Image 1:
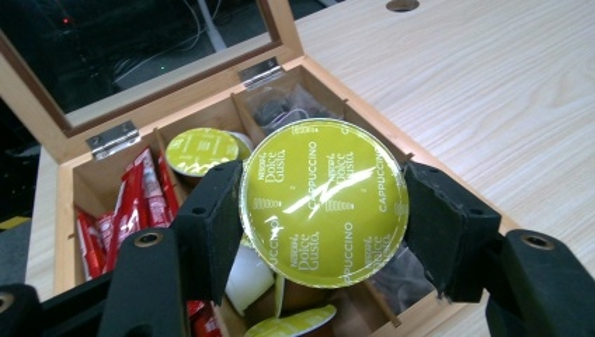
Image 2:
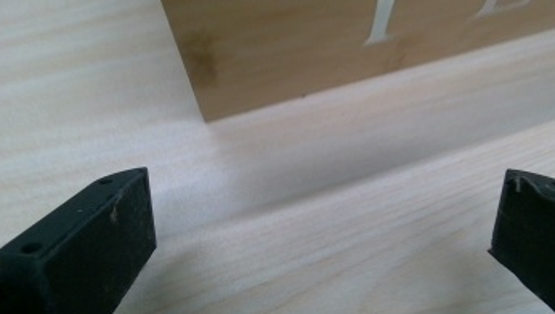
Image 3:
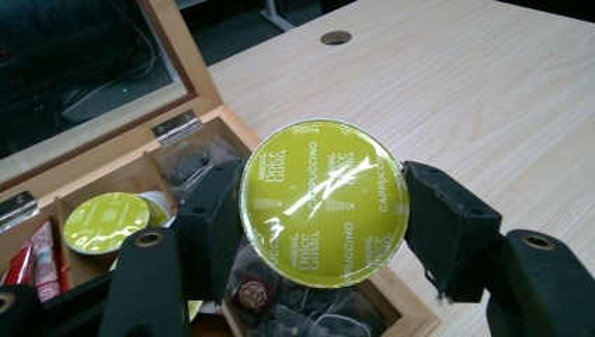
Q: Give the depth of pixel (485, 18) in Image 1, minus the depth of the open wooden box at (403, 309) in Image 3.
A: 268 mm
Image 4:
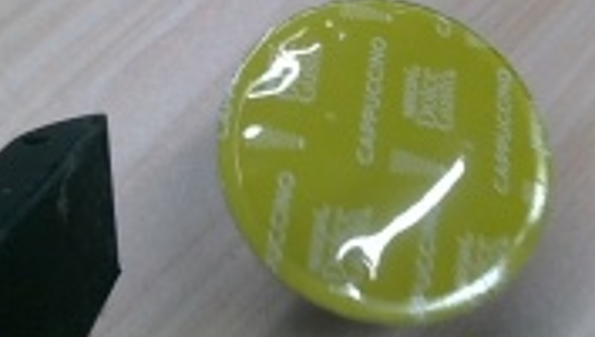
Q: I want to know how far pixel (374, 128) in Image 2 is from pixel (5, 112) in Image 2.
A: roughly 137 mm
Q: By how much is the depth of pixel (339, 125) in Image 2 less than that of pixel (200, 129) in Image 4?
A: 30 mm
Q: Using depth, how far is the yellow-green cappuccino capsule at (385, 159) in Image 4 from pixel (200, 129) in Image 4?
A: roughly 55 mm
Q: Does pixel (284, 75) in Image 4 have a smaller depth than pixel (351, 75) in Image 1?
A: yes
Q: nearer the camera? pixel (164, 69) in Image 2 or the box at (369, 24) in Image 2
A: the box at (369, 24) in Image 2
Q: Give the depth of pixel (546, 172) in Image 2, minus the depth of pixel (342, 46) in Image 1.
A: -311 mm
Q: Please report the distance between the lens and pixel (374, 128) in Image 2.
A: roughly 123 mm
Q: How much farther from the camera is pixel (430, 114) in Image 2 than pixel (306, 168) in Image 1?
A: 36 mm
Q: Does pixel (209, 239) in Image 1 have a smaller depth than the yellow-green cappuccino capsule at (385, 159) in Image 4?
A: yes
